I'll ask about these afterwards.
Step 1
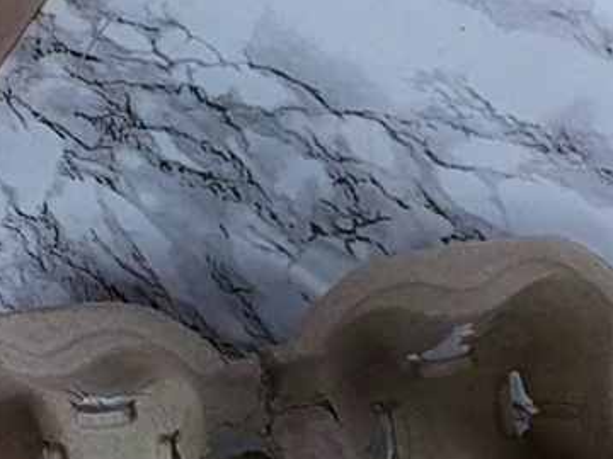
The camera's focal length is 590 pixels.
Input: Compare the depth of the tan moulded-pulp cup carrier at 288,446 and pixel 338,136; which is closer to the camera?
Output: the tan moulded-pulp cup carrier at 288,446
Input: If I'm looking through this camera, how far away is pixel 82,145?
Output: 19.0 cm
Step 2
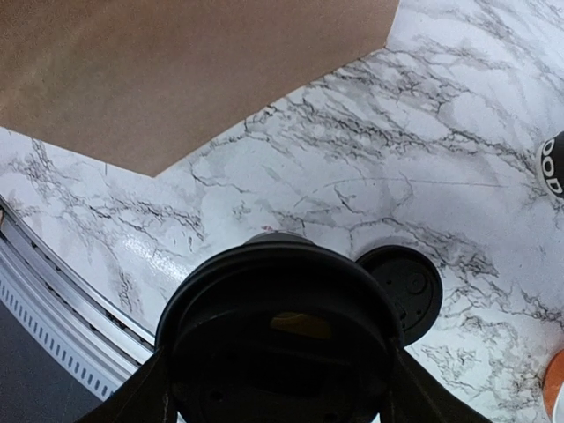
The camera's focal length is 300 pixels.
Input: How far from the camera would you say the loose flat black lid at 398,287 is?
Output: 21.9 cm
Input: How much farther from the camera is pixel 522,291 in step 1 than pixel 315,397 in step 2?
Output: 6.8 cm
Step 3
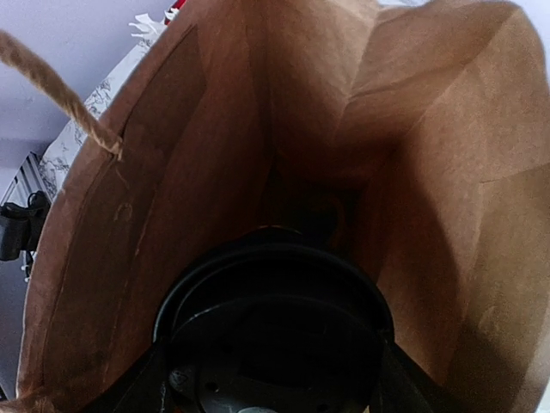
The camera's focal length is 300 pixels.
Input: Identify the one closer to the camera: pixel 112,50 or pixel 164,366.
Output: pixel 164,366
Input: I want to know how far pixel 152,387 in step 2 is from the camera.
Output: 7.2 cm
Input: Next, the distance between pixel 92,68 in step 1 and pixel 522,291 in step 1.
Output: 16.0 cm
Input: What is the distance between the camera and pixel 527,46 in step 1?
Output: 20.7 cm
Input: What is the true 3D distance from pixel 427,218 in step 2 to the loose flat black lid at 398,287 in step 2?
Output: 6.9 cm
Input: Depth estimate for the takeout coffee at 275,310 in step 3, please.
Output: 7.8 cm
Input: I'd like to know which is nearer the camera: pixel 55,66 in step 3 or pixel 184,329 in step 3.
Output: pixel 184,329 in step 3
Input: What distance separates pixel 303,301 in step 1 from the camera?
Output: 18.5 cm
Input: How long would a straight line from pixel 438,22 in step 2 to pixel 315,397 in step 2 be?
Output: 34.8 cm
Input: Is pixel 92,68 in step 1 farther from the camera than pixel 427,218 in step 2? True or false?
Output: false
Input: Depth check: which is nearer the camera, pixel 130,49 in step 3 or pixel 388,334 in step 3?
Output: pixel 388,334 in step 3
